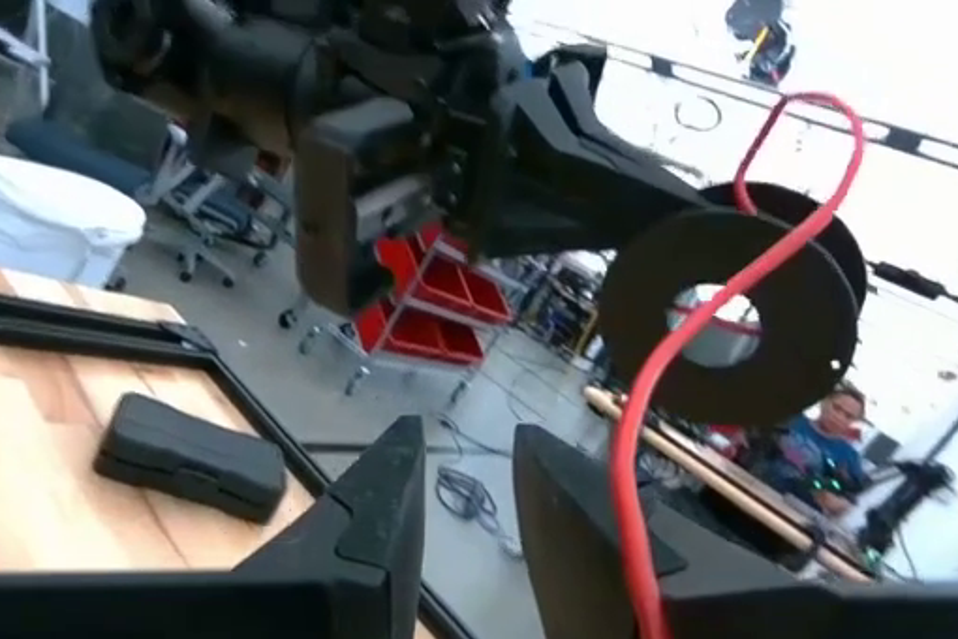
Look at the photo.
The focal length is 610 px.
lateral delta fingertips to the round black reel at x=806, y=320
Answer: 9.2 cm right
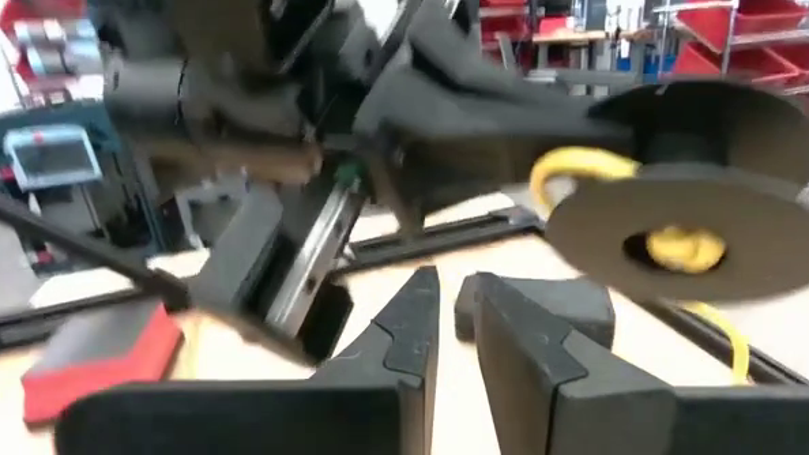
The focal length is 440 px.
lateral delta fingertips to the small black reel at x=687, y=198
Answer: 5.4 cm right
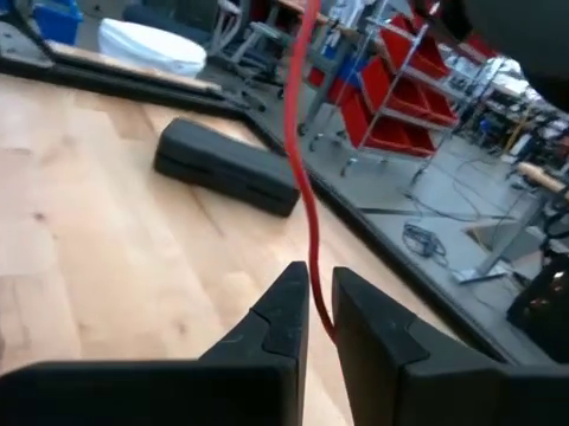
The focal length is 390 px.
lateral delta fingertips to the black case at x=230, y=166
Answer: 6.7 cm left
